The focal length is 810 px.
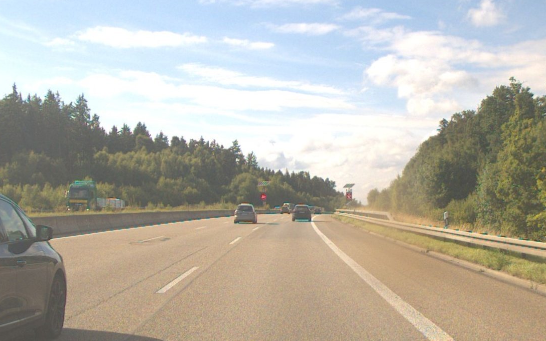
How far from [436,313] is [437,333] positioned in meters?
1.70

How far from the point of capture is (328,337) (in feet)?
30.4

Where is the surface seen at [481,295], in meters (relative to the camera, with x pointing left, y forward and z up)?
(-3.57, 13.72, -2.05)

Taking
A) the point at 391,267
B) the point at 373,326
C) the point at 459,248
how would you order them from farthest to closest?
the point at 459,248 > the point at 391,267 > the point at 373,326

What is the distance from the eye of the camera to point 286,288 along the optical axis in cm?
1456

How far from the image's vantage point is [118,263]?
20.1 m

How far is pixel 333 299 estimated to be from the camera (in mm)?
13155

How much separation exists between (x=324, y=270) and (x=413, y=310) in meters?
6.98

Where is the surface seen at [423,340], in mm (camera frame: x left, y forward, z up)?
(-1707, 9090, -1845)

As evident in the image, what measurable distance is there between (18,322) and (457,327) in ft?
17.6

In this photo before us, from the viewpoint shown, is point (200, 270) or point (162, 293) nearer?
point (162, 293)

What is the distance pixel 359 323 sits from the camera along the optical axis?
409 inches

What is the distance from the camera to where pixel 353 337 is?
9.27 meters

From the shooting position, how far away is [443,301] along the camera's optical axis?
12848mm

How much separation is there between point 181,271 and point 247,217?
47.1 m

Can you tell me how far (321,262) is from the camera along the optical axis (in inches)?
840

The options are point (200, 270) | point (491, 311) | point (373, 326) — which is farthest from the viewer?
point (200, 270)

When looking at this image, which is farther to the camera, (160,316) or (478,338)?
(160,316)

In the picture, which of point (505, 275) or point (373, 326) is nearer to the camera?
point (373, 326)

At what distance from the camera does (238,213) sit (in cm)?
6555

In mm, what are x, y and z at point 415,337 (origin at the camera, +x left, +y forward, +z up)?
(-1652, 9265, -1842)

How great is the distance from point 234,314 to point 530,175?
31.7m

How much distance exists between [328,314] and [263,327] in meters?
1.55
